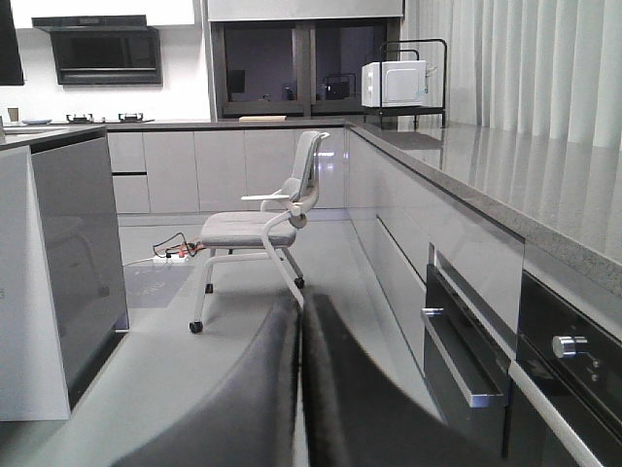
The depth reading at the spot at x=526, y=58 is 7 ft.
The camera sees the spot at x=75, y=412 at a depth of 5 ft.
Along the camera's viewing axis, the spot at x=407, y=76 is 9 ft out.
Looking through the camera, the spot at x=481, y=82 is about 9 ft away.
